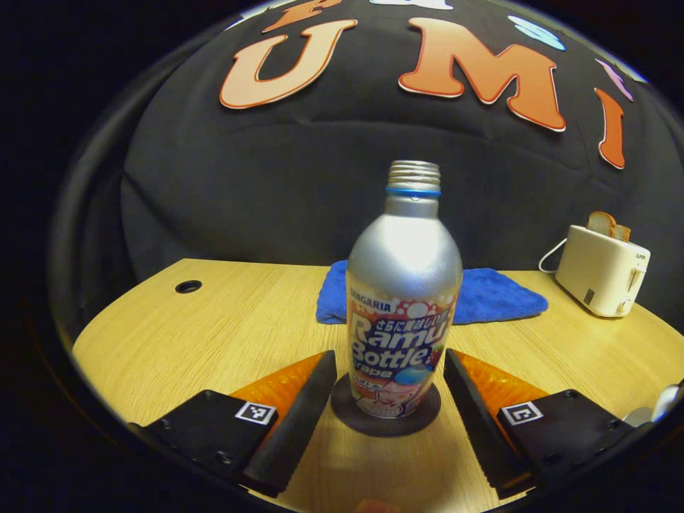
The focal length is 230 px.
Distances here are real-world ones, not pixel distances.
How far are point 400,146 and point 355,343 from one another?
0.313m

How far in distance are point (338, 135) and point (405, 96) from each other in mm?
129

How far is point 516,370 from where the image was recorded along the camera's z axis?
0.162 meters

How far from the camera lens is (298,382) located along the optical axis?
106mm

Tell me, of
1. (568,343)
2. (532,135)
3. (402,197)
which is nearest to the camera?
(402,197)

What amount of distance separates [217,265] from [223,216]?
0.125 m

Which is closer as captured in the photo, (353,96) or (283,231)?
(353,96)

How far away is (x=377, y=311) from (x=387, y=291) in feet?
0.043

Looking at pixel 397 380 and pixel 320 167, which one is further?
pixel 320 167

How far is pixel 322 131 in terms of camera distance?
0.988 ft

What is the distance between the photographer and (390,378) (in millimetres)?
108

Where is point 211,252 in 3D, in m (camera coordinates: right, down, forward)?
(-0.272, -0.010, 0.418)

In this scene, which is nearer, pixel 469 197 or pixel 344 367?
pixel 344 367

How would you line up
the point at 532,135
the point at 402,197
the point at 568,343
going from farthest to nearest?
1. the point at 532,135
2. the point at 568,343
3. the point at 402,197

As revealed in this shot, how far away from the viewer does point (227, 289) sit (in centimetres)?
35.7

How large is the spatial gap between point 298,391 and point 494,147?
0.440 m

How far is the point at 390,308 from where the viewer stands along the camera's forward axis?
9.3 cm

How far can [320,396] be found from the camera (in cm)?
11.1

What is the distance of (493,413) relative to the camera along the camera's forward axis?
5.9cm

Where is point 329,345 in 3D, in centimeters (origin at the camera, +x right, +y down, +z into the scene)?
(-1.8, 11.3, 23.8)

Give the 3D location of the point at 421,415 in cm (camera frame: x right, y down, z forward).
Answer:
(5.3, 14.1, 12.9)

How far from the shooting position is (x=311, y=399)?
0.098 m

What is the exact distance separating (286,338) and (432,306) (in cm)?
21.1
